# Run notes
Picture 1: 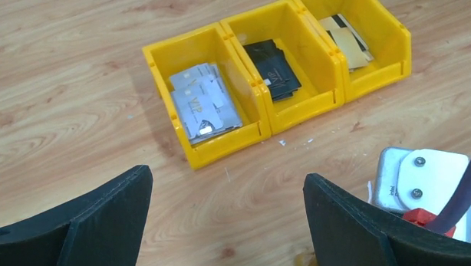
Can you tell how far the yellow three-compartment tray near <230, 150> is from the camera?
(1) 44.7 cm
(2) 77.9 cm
1
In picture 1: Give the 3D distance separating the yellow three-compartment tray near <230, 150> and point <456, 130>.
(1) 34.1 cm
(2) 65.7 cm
1
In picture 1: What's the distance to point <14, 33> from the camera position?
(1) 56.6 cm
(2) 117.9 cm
1
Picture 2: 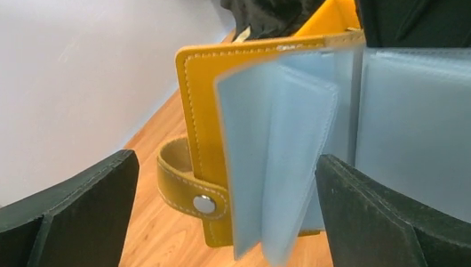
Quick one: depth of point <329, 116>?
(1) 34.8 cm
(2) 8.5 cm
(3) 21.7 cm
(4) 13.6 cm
4
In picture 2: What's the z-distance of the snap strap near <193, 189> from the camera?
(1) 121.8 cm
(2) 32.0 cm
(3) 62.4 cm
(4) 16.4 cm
4
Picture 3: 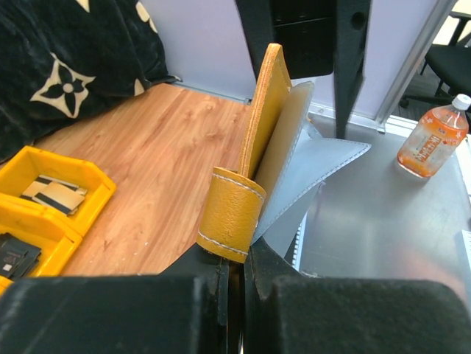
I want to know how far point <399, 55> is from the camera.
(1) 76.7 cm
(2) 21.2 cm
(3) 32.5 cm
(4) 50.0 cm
1
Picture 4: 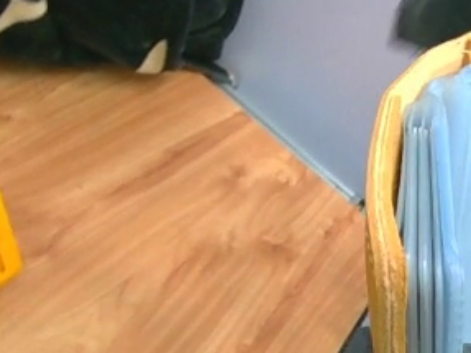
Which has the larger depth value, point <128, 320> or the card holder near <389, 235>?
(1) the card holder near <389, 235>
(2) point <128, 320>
2
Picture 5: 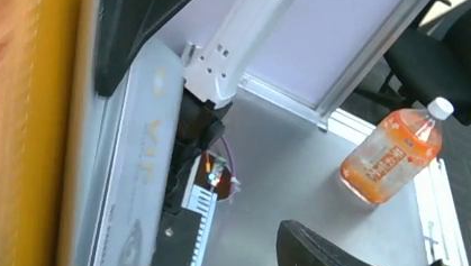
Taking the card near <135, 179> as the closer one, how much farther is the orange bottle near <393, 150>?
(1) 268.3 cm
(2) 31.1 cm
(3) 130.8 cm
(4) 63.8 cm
4
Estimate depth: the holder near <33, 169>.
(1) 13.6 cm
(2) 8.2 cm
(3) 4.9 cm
2
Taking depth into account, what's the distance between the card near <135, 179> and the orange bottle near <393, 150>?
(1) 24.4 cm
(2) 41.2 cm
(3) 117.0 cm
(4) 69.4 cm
4
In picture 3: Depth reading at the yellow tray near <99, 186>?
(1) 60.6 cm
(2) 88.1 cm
1
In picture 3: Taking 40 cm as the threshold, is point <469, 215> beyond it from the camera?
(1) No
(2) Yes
2
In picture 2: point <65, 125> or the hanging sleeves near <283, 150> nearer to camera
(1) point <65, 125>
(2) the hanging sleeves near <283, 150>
2
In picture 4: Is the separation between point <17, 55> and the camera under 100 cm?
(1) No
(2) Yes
2
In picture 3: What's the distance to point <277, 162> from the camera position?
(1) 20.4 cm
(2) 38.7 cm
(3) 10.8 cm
3
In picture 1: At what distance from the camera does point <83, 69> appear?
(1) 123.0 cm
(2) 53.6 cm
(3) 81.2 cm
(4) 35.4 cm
2
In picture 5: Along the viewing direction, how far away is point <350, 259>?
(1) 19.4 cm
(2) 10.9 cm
2
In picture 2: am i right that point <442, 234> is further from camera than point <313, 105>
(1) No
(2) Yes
1
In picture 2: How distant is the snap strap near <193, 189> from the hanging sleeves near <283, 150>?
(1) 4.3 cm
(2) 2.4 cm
1
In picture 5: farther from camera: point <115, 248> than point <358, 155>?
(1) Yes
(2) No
2
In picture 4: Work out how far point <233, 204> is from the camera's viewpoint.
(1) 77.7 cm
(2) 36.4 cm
1
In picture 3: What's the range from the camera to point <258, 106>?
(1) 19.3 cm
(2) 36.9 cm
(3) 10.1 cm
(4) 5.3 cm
3
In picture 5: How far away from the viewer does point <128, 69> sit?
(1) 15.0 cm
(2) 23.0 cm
1
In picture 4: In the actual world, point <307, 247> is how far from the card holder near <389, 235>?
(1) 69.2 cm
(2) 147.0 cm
1
